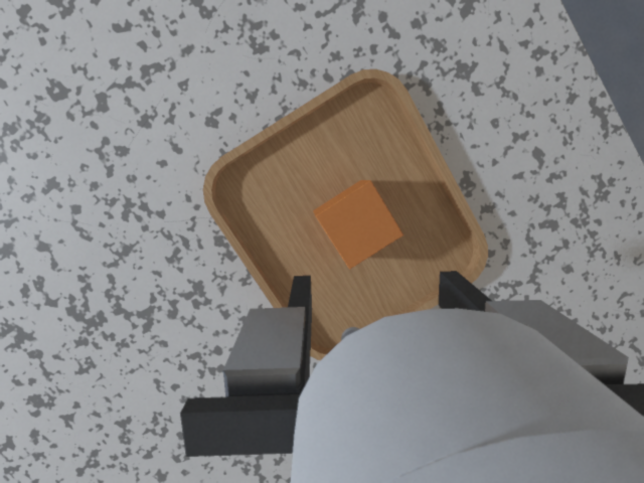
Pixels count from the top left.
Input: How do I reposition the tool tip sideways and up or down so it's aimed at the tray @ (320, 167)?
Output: Left by 0.9 in, up by 1.9 in
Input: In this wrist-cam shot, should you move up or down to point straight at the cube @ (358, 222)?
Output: Up
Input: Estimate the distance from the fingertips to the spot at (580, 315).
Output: Around 10.6 in
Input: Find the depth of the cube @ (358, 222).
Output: Around 9.9 in
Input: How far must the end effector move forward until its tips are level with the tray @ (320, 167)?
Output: Around 5.6 in
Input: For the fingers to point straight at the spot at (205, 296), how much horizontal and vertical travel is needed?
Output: Left by 4.6 in, down by 2.2 in
